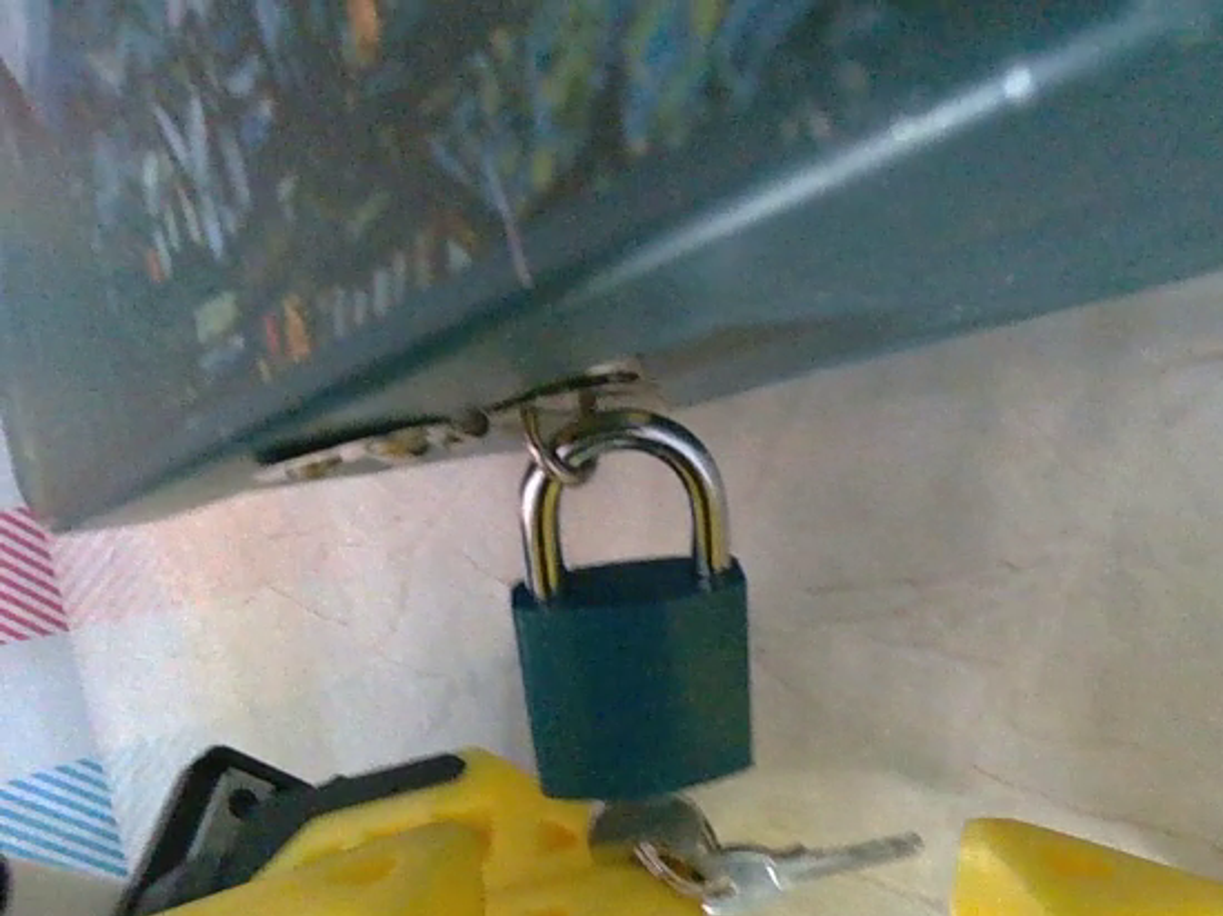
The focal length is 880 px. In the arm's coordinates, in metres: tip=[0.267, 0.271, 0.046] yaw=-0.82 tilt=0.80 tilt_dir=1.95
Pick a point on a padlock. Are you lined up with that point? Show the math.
Padlock: at (632, 670)
Going straight down, the gripper lands at: (899, 755)
Offset right in the picture ≈ -0.006 m
Offset up in the picture ≈ 0.022 m
Picture right, in the arm's axes = (cos(yaw), sin(yaw)) = (cos(-0.82), sin(-0.82)) = (0.682, -0.731)
Picture up, in the arm's axes = (-sin(yaw), cos(yaw)) = (0.731, 0.682)
Move = offset right · picture right + offset up · picture up = -0.006 · (0.682, -0.731) + 0.022 · (0.731, 0.682) = (0.012, 0.019) m
Target = tip + move = (0.267, 0.271) + (0.012, 0.019) = (0.279, 0.290) m
Length of the move = √(0.012² + 0.019²) = 0.022 m
Lined up (within 0.02 m)? 0.022 ≥ 0.02, so no
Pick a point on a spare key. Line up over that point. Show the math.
Spare key: at (859, 852)
Going straight down, the gripper lands at: (899, 755)
Offset right in the picture ≈ -0.006 m
Offset up in the picture ≈ -0.018 m
Picture right, in the arm's axes = (cos(yaw), sin(yaw)) = (cos(-0.82), sin(-0.82)) = (0.682, -0.731)
Picture up, in the arm's axes = (-sin(yaw), cos(yaw)) = (0.731, 0.682)
Move = offset right · picture right + offset up · picture up = -0.006 · (0.682, -0.731) + (-0.018) · (0.731, 0.682) = (-0.017, -0.008) m
Target = tip + move = (0.267, 0.271) + (-0.017, -0.008) = (0.250, 0.263) m
Length of the move = √((-0.017)² + (-0.008)²) = 0.019 m
Lined up to begin with (within 0.02 m)? 0.019 < 0.02, so yes
